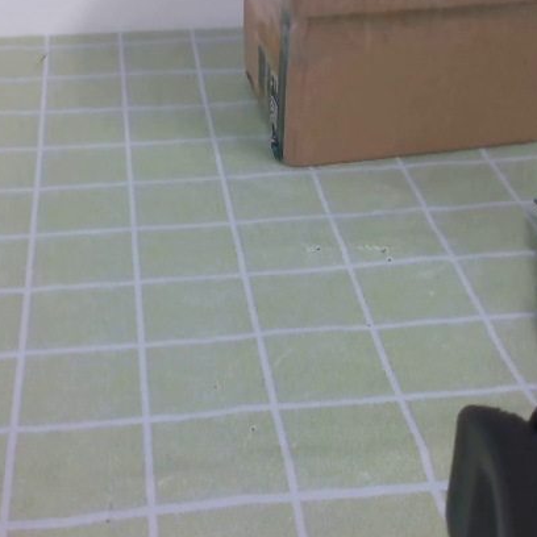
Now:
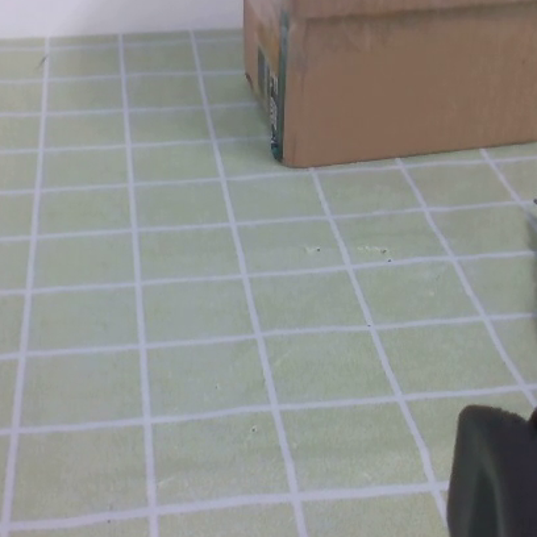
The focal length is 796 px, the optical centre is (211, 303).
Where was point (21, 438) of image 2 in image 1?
[20, 437]
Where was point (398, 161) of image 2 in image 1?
[398, 160]
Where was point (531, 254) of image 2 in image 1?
[531, 254]
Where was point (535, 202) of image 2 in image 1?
[535, 201]
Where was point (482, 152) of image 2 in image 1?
[482, 151]
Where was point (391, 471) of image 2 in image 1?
[391, 471]
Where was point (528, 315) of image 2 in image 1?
[528, 314]
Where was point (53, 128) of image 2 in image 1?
[52, 126]
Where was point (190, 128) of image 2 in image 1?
[189, 127]
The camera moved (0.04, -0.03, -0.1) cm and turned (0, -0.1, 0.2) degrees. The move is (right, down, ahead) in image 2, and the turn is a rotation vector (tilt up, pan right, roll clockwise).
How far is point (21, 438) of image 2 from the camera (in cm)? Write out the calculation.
Match in image 1: (20, 437)
Lens distortion: small
With the camera's turn undone = (20, 437) rotated by (0, 0.1, -0.2) degrees = (22, 438)
Shift in x = 22 - 21 = 1 px, too small to triangulate
Depth by eye ≈ 29.7 cm
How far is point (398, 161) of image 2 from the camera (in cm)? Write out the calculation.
Match in image 1: (398, 160)
Lens distortion: small
With the camera's turn undone = (398, 160) rotated by (0, 0.1, -0.2) degrees = (399, 159)
Shift in y = 159 - 161 = -2 px, too small to triangulate
Depth by eye ≈ 43.5 cm
